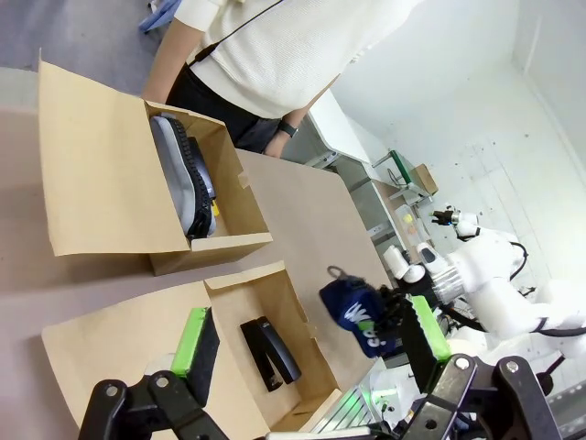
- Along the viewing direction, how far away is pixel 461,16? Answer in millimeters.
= 2017
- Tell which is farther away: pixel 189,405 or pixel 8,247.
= pixel 8,247
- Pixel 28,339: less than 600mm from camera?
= yes
